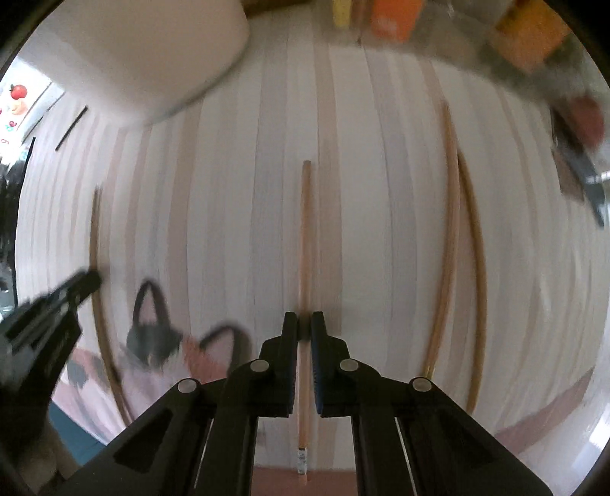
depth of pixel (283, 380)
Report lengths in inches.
Estimated at 2.8 inches.

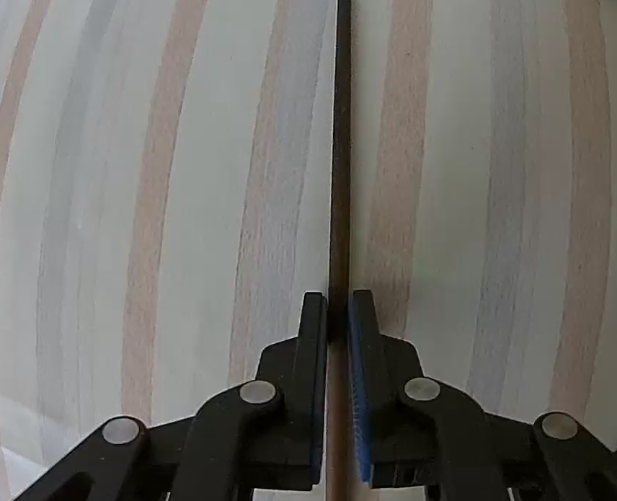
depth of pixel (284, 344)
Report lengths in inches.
Estimated at 3.9 inches.

